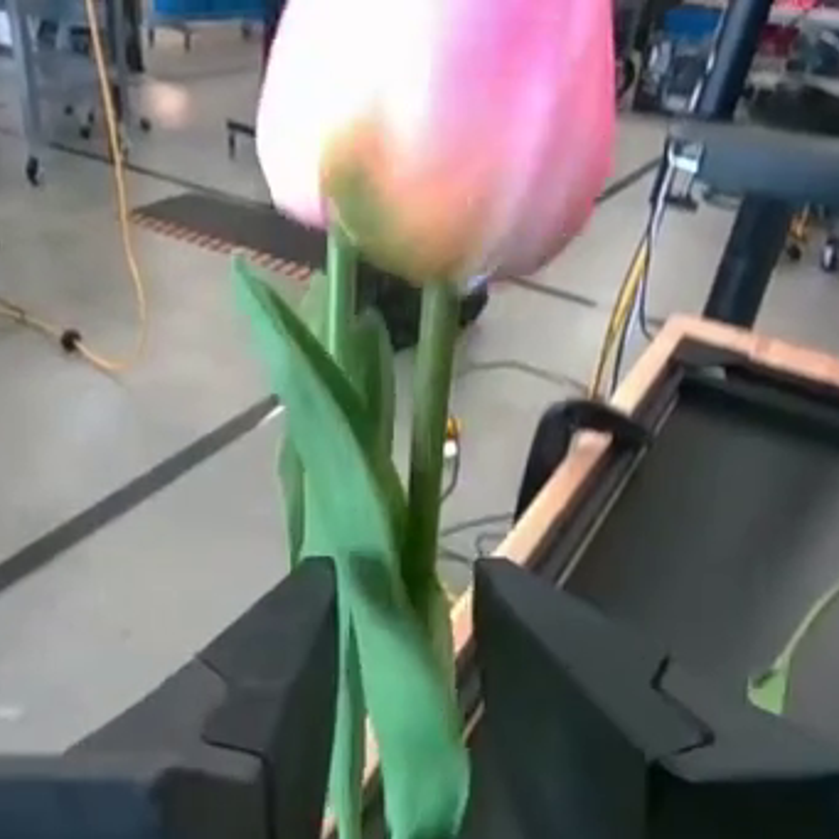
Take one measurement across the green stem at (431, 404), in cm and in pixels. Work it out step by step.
Physical size ≈ 4.5 cm
Edges: (413, 594), (443, 285)
Size in pixels = √((443 − 413)² + (594 − 285)²) = 310 px
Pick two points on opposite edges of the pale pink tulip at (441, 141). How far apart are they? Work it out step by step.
Physical size ≈ 4.7 cm
Edges: (259, 141), (611, 141)
Size in pixels = 611 − 259 = 352 px
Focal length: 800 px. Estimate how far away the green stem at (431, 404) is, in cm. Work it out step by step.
Depth = focal length × physical size ÷ size in pixels = 800 × 4.5 ÷ 310 = 11.6 cm
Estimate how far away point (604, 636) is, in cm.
7.9
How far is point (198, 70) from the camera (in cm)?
558.2
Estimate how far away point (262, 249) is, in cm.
320.3
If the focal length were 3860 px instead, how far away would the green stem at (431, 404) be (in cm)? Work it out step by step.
Depth = focal length × physical size ÷ size in pixels = 3860 × 4.5 ÷ 310 = 56.0 cm
